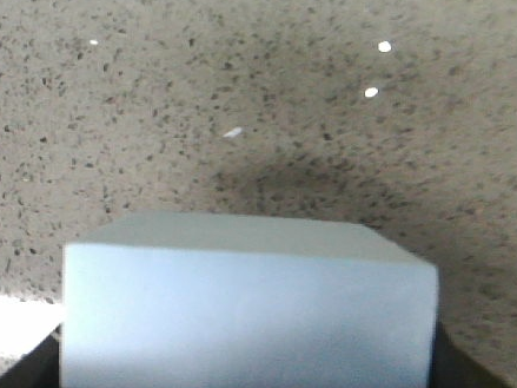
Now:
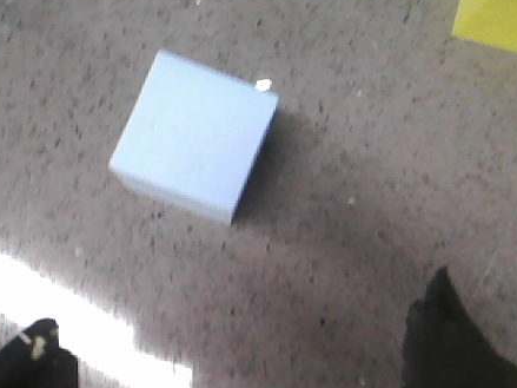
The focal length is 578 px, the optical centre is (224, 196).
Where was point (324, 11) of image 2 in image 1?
out of view
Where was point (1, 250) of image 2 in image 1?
out of view
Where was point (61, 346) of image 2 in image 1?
on the gripper
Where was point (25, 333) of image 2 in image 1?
on the gripper
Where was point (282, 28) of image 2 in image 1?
[229, 46]
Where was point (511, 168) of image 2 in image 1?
out of view
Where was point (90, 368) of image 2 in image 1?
out of view
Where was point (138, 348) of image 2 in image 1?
out of view
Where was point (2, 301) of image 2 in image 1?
out of view
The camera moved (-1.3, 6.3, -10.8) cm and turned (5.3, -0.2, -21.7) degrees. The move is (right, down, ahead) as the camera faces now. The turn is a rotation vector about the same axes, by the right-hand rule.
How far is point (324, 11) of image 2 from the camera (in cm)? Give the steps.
Same point in image 1: out of view, so can't triangulate
Estimated depth ≈ 33.0 cm
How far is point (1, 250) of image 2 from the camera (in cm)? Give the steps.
Same point in image 1: out of view, so can't triangulate
Estimated depth ≈ 30.5 cm
